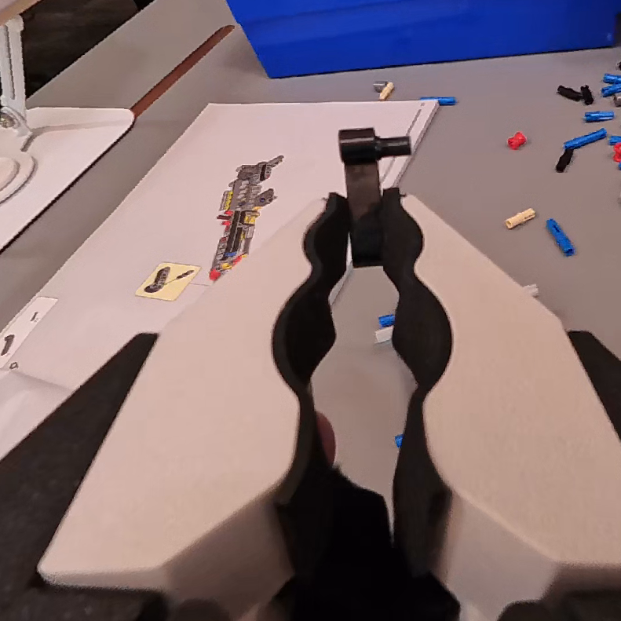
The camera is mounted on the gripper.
distance camera to point (90,289):
0.390 meters
Distance (point (466,525), point (229,538)):
0.025 meters
point (229,538) range from camera:
0.070 meters
camera depth of point (466,525):
0.069 meters
lens-to-point (478,172) distance:
0.350 meters
point (478,172) / point (90,289) distance:
0.237 meters
